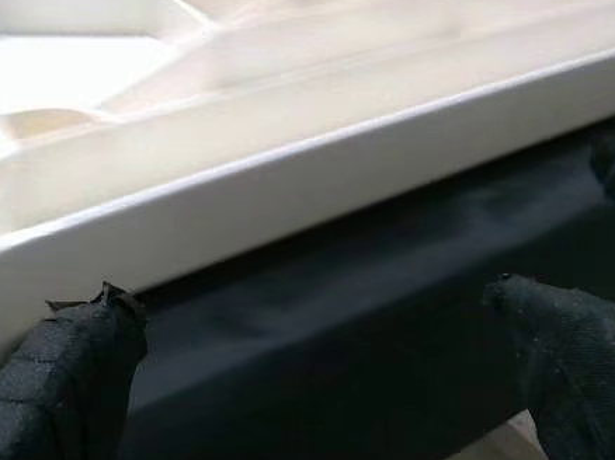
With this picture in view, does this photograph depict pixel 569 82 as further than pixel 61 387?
Yes

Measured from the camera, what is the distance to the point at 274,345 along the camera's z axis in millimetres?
162

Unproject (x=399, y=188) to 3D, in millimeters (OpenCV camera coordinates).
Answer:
(33, -15, 206)

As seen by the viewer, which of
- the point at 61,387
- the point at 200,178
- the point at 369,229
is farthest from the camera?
the point at 369,229

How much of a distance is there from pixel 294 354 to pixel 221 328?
23 mm

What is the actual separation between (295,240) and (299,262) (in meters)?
0.010

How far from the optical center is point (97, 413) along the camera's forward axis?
3.07 inches

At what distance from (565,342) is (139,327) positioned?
7.0 centimetres

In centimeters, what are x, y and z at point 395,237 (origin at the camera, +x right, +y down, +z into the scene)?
(3.0, 0.3, 20.0)

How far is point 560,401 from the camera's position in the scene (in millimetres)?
82

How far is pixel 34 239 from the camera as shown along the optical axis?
120 millimetres

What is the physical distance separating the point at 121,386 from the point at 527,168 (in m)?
0.192

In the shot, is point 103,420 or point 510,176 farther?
point 510,176

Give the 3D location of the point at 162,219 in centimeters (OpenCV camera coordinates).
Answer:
(-3.9, -0.3, 14.8)

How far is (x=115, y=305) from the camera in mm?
93

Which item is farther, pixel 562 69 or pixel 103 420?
pixel 562 69

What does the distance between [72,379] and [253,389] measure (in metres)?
0.091

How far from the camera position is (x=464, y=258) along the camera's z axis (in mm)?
195

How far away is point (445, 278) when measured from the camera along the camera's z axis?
0.617ft

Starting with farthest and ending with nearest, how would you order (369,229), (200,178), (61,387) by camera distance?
(369,229) → (200,178) → (61,387)

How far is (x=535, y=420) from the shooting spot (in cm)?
8.9

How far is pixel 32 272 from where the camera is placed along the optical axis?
0.121 meters
